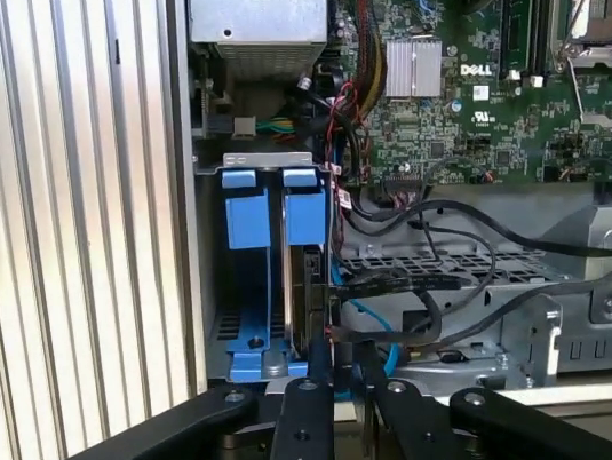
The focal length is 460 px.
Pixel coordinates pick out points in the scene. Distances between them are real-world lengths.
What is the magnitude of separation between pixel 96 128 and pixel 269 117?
0.142 meters

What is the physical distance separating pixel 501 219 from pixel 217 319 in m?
0.263

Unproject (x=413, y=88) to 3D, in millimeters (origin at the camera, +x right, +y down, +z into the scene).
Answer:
(85, -112, 355)

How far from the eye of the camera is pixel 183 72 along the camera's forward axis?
7.97 inches

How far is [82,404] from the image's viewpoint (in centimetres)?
40.4

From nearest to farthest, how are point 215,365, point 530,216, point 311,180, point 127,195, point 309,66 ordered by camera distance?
point 311,180 → point 215,365 → point 309,66 → point 127,195 → point 530,216

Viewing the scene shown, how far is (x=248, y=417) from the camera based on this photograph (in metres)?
0.099

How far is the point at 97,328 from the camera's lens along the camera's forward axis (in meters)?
0.394

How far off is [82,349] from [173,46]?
0.303 metres

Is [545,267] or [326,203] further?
[545,267]

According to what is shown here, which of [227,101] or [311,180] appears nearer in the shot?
[311,180]

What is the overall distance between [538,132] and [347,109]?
18.7cm

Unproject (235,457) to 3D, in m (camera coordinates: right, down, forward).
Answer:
(-0.015, 0.048, 0.096)

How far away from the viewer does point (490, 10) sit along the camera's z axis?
35.5 cm

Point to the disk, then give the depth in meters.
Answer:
(303, 284), 0.242 meters

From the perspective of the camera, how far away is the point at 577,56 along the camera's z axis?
0.363 meters

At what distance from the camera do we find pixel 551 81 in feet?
1.219

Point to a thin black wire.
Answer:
[471,296]

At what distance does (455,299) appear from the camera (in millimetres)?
314
